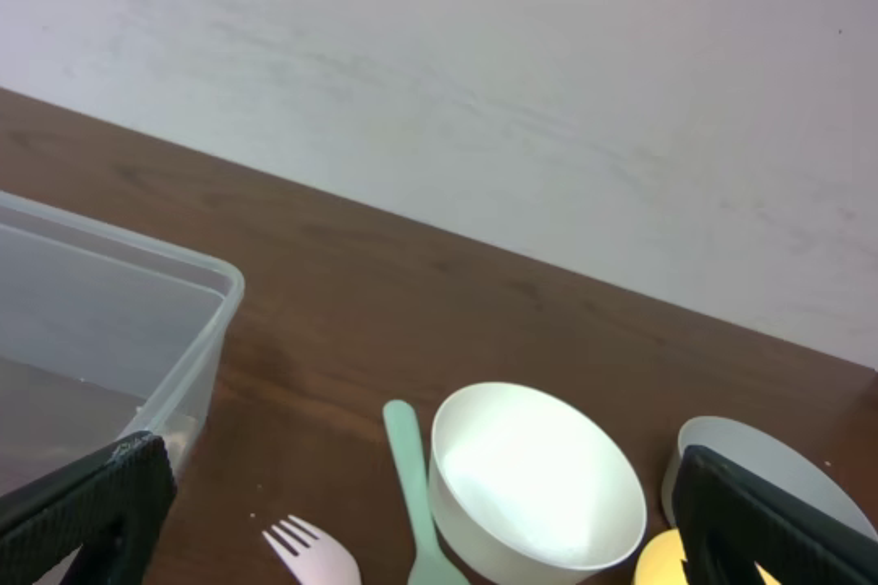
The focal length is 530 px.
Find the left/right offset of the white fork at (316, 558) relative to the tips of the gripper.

left: 4.6 cm

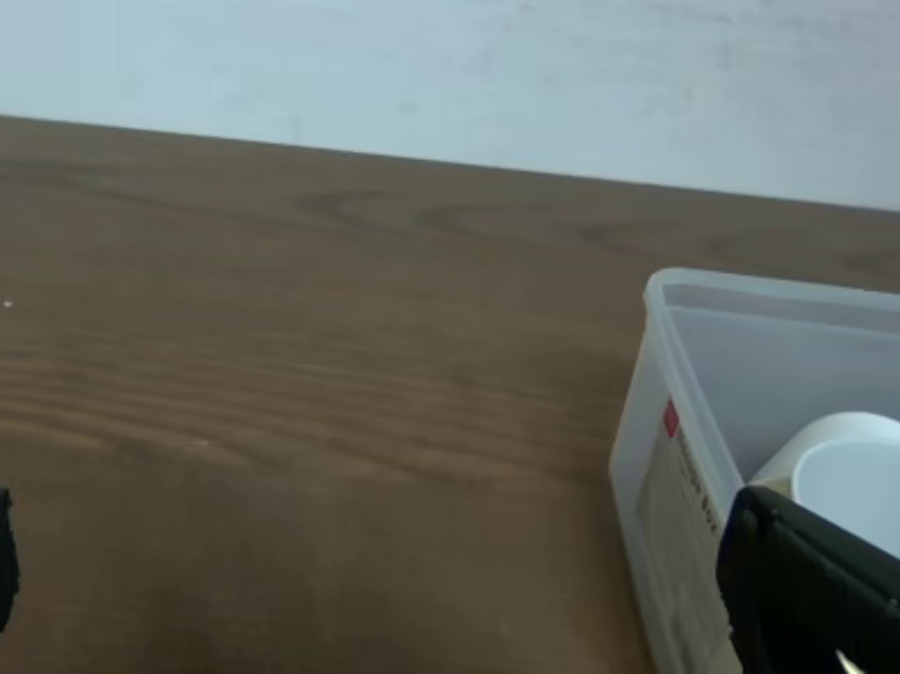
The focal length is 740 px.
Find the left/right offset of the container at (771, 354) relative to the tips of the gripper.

right: 17.2 cm

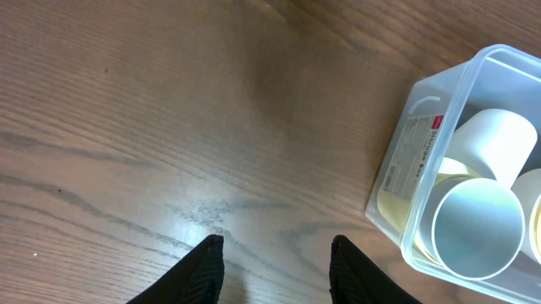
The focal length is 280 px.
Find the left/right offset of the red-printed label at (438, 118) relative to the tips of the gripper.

right: 13.4 cm

